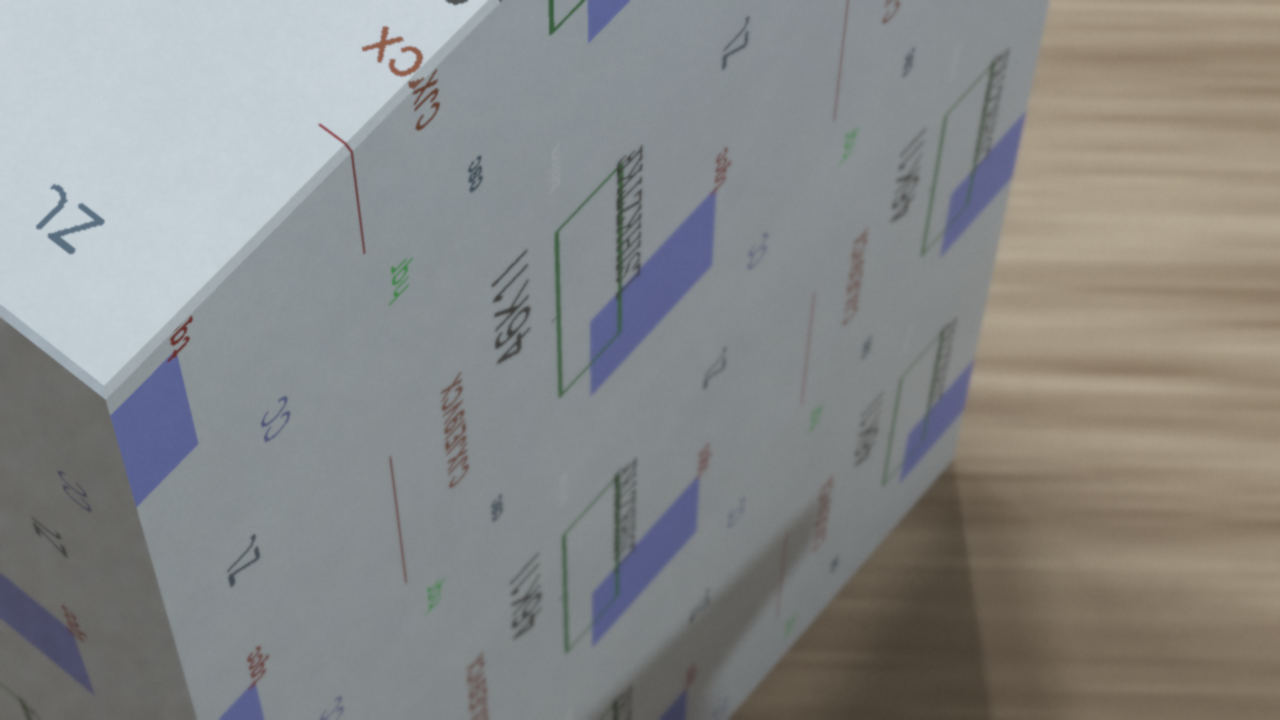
Camera distance of the surface at column 864, row 410? Round it. 60 centimeters
The surface at column 423, row 420 — depth? Round it. 42 centimeters
Depth reading at the surface at column 569, row 84? Round it. 40 centimeters
Tell me how much more distant the surface at column 899, row 349 is than the surface at column 216, row 378. Round it. 24 centimeters
the depth at the surface at column 759, row 557? Round it. 61 centimeters
The surface at column 638, row 691 is how far from the camera? Round it. 59 centimeters
